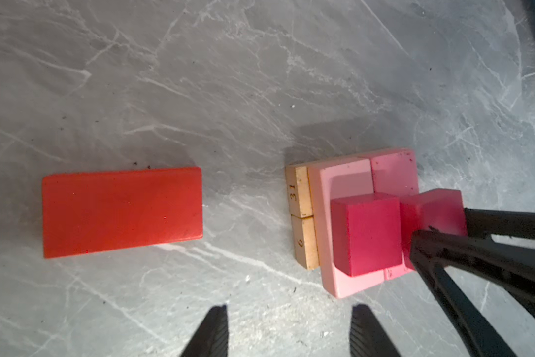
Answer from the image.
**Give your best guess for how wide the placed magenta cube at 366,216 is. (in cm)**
approx. 3.3 cm

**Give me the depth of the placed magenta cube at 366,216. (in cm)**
approx. 14.9 cm

